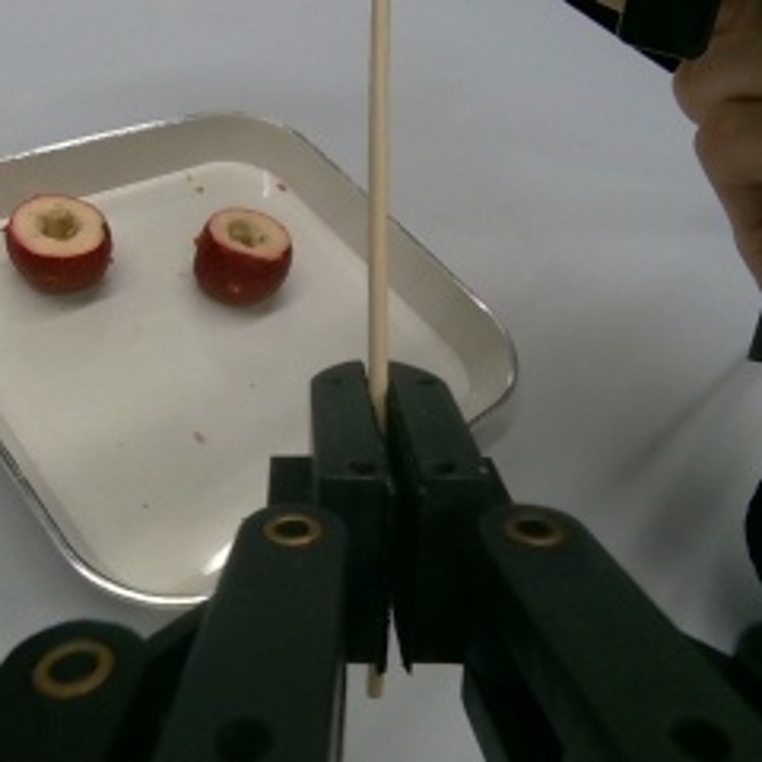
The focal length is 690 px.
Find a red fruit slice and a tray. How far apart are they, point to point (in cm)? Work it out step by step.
Red fruit slice: at (61, 246), depth ≈ 19.3 cm
Tray: at (131, 385), depth ≈ 19.3 cm
Difference across the image ≈ 4.4 cm
Depth difference = 19.3 - 19.3 = 0.0 cm
Distance = sqrt(difference across the image^2 + depth difference^2) = sqrt(4.4^2 + 0.0^2) = 4.4 cm
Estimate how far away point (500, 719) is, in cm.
6.8
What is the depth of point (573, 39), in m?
0.44
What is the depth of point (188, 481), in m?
0.18
